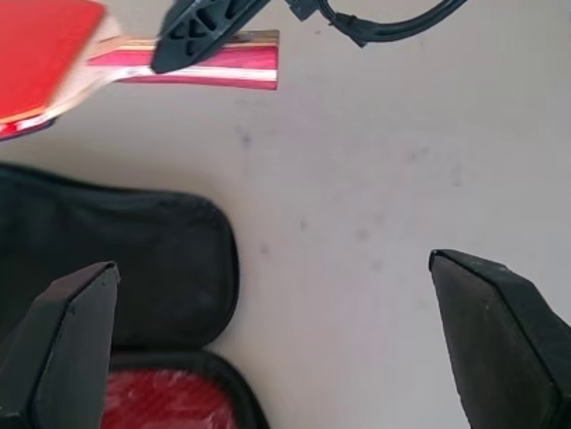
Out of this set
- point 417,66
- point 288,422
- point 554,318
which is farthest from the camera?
point 417,66

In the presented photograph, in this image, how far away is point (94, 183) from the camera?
1.162ft

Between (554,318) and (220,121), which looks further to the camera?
(220,121)

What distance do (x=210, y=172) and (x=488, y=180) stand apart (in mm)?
183

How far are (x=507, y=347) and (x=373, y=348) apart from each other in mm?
187

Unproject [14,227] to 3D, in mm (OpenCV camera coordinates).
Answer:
(-160, 7, 312)

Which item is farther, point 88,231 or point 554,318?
point 88,231

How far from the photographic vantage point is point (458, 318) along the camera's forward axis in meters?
0.113

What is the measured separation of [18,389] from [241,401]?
18.0 cm

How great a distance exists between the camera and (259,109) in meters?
0.425

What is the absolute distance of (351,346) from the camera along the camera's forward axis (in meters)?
0.276

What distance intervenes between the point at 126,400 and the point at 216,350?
0.176ft

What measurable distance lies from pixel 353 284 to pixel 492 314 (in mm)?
206

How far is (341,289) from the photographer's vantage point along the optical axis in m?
0.302

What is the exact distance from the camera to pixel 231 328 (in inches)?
11.04

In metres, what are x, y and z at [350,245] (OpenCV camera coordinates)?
(0.037, 0.019, 0.327)

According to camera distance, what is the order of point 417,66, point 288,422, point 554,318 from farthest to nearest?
1. point 417,66
2. point 288,422
3. point 554,318

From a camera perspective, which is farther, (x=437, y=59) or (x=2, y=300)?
(x=437, y=59)

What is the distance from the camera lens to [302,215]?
1.127ft

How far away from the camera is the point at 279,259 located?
31.5 centimetres

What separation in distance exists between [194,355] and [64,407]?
17.7 centimetres

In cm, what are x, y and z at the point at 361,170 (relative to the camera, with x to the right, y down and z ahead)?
(5.0, -2.9, 37.8)

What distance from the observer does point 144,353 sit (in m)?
0.254
